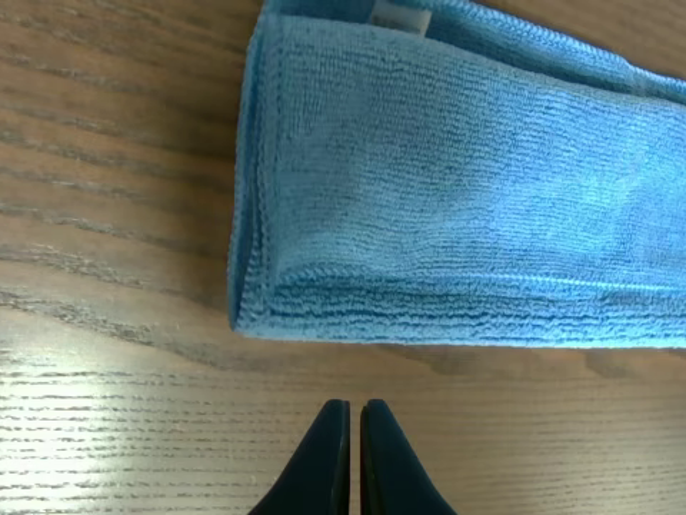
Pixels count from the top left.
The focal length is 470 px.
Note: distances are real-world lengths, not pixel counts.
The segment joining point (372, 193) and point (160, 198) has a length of 66 mm.
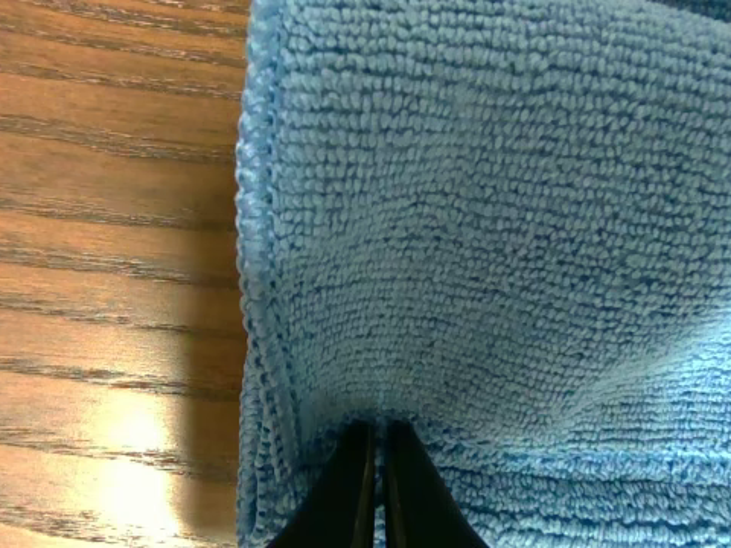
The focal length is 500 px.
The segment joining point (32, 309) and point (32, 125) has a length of 33 mm.
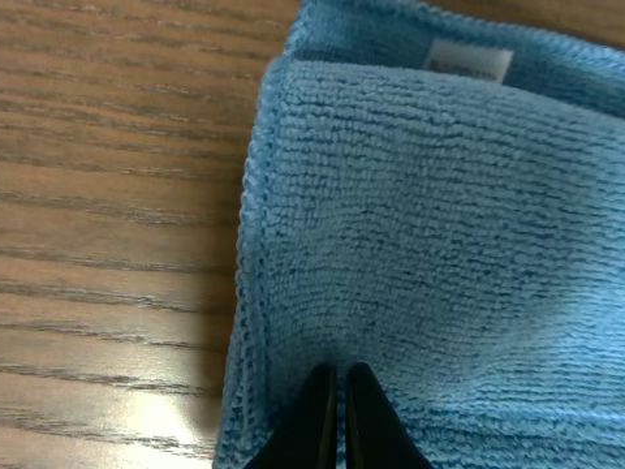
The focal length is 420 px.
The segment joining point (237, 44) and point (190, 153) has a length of 30 mm.
